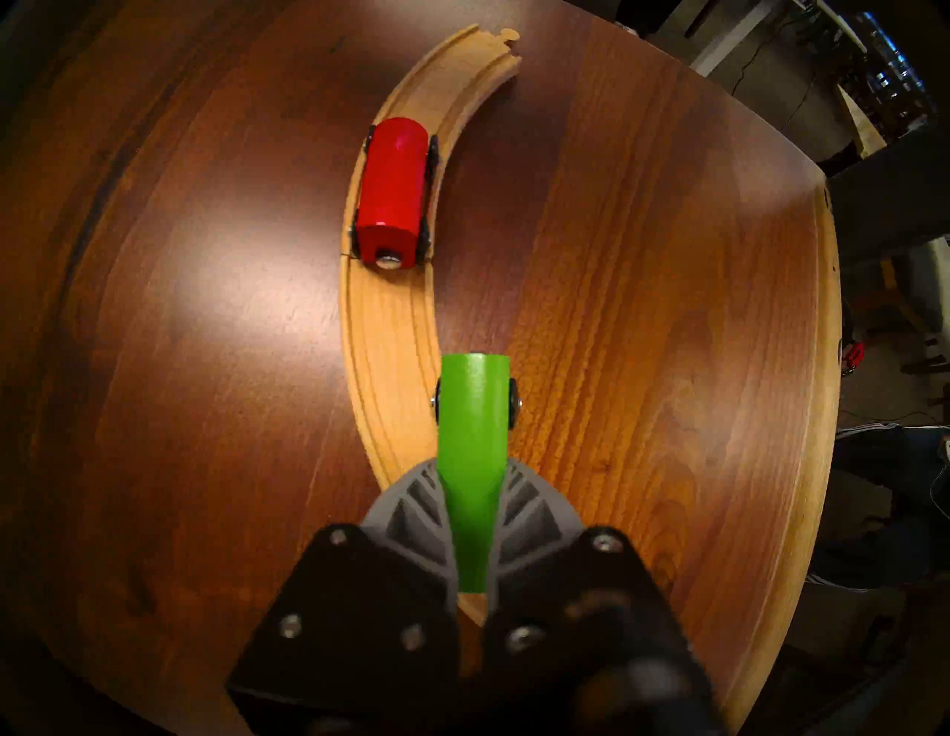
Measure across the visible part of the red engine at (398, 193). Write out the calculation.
Physical size ≈ 2.3 cm
Opposite edges: (360, 189), (425, 196)
Apparent size = √((425 − 360)² + (196 − 189)²) = 65 px
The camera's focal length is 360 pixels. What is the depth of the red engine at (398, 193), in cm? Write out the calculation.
Distance = focal length × physical size ÷ apparent size = 360 × 2.3 ÷ 65 = 12.7 cm
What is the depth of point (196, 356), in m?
0.14
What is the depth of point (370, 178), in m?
0.12
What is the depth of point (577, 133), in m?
0.20
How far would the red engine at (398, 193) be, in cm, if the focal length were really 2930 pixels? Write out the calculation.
Distance = focal length × physical size ÷ apparent size = 2930 × 2.3 ÷ 65 = 103.7 cm
